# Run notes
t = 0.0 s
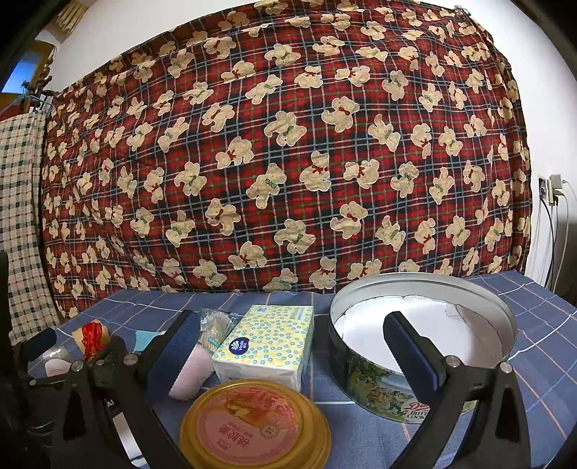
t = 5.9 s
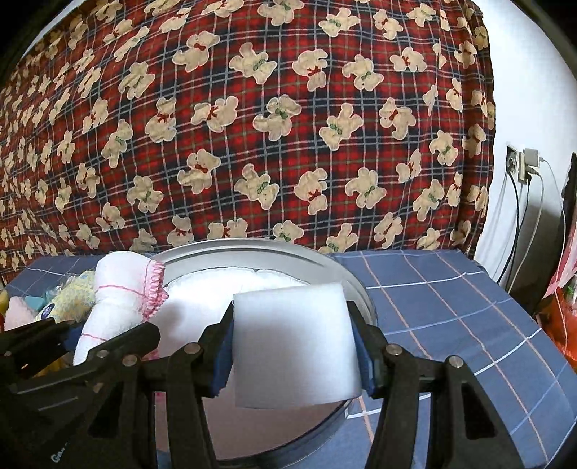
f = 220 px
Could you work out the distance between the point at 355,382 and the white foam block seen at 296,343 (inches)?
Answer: 1.2
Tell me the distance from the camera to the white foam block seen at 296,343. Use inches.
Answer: 3.5
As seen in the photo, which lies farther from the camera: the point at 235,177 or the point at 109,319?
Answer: point at 235,177
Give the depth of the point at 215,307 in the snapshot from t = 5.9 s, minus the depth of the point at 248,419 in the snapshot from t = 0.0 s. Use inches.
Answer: 5.0
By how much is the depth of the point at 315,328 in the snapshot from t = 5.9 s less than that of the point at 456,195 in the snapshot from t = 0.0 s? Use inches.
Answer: 12.2
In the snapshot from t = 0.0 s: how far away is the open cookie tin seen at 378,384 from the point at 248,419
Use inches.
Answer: 4.5
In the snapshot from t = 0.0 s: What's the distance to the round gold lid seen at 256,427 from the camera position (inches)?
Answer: 4.7
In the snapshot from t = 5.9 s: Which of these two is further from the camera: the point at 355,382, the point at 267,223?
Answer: point at 267,223
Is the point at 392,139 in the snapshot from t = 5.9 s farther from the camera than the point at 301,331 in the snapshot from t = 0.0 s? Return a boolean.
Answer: true
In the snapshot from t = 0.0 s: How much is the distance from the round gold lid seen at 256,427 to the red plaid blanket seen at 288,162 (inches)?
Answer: 15.5
